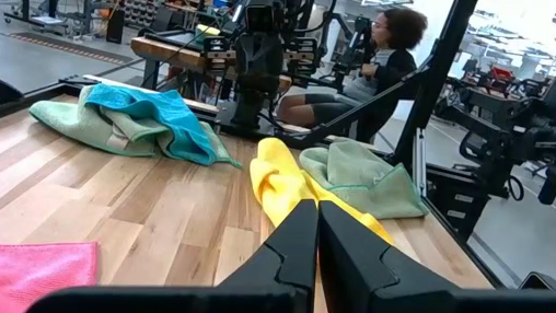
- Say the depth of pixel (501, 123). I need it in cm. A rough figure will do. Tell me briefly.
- Along the camera's viewing axis, pixel (501, 123) is 83 cm out.
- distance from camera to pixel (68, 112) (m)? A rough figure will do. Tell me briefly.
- Along the camera's viewing axis, pixel (68, 112) is 0.54 m out.
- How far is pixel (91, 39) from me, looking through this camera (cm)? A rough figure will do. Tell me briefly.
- Pixel (91, 39) lies at roughly 476 cm from the camera.
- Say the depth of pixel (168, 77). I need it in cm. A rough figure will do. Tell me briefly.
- Pixel (168, 77) has a depth from the camera of 183 cm.
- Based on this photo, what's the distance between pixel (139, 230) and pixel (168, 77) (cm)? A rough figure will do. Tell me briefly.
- Straight-line distance, pixel (139, 230) to pixel (168, 77): 158 cm.
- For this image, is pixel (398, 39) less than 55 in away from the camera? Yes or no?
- No
